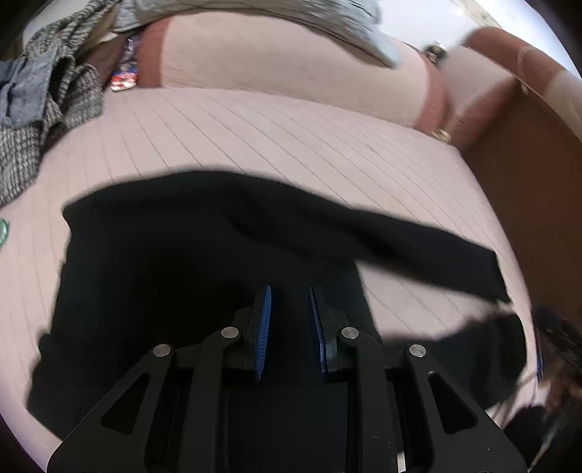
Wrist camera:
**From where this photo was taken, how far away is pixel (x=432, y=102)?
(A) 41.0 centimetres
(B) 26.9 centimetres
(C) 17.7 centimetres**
A

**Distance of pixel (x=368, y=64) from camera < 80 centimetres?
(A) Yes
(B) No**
A

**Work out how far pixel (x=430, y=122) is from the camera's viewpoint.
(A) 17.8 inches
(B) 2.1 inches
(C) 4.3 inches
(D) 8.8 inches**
A

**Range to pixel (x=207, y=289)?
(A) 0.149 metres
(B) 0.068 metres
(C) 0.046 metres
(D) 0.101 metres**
A

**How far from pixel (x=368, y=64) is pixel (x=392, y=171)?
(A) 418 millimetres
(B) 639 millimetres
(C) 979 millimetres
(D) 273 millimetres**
D

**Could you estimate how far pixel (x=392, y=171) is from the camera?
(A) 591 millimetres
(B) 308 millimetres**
B

